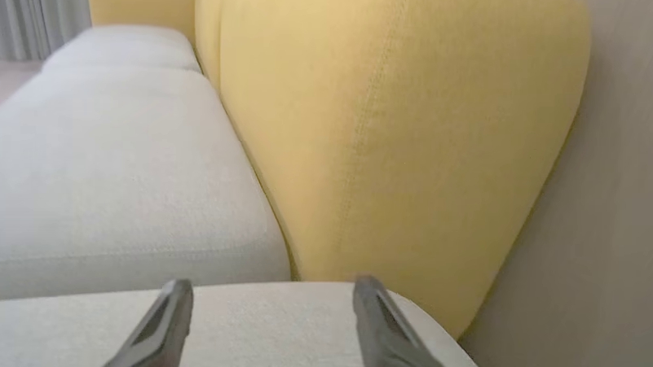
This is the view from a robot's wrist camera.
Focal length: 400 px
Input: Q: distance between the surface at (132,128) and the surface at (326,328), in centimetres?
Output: ~59.4 centimetres
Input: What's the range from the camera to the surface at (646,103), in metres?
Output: ~0.504 metres
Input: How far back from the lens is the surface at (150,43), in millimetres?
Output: ~1750 millimetres
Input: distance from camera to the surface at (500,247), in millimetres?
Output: ~601 millimetres
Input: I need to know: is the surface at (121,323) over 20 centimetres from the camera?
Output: yes
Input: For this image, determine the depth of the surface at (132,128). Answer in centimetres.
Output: ~75.2 centimetres
